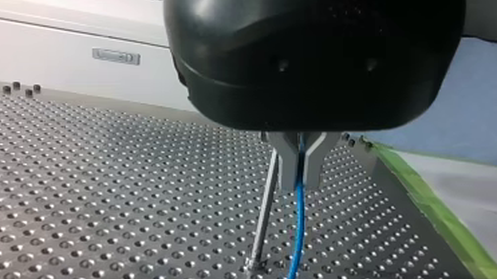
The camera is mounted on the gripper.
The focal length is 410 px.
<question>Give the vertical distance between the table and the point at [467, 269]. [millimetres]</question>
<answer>0</answer>
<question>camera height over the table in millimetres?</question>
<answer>190</answer>
